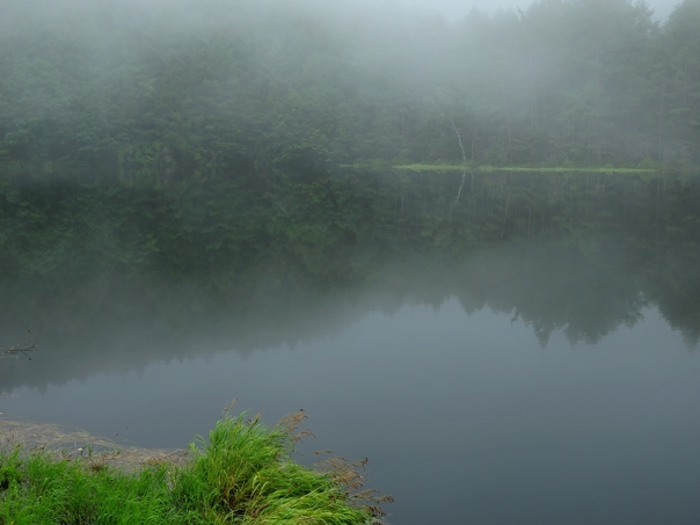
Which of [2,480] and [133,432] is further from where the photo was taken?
[133,432]

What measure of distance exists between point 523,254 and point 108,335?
17473mm

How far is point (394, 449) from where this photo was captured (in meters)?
9.25

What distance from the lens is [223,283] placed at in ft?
65.1

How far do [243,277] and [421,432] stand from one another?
1203 centimetres

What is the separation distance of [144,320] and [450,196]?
1456 inches

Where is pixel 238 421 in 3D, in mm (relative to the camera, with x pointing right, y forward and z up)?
(-1434, 7969, -2002)

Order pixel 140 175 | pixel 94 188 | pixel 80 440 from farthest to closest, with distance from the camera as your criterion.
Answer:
1. pixel 140 175
2. pixel 94 188
3. pixel 80 440

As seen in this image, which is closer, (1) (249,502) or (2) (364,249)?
(1) (249,502)

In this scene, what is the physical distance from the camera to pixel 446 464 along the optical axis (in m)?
8.91

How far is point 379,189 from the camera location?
54.6 metres

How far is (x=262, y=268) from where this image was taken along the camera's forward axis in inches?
878

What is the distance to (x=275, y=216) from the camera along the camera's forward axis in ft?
119

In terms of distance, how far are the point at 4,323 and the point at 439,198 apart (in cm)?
3689

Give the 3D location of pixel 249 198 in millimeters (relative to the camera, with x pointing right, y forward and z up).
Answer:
(-7487, 45911, 4728)

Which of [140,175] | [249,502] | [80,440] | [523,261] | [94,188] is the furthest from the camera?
[140,175]

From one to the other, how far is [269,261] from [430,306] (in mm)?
7691

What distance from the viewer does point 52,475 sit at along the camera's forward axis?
22.0ft

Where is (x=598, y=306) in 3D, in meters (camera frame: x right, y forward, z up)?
(6.75, 18.21, -1.18)

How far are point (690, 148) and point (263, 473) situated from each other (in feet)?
259

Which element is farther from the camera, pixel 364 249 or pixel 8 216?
pixel 8 216

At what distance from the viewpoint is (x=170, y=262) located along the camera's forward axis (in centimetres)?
2270

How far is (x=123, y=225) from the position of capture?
3077 cm
